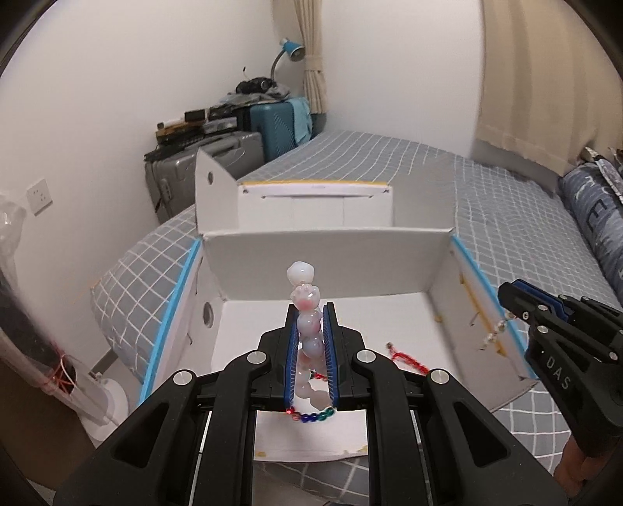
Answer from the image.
which farther the spot at pixel (336, 60) or the open white box seen at (323, 264) ... The spot at pixel (336, 60).
the spot at pixel (373, 240) range from camera ... 291 mm.
more remote of the spot at pixel (421, 215) and the spot at pixel (189, 306) ... The spot at pixel (421, 215).
camera-to-spot at pixel (293, 204) distance ... 502 mm.
the spot at pixel (329, 79) observed depth ... 1070 mm.
Distance (the spot at pixel (373, 240), the open white box seen at (323, 264)) ... 72 mm.
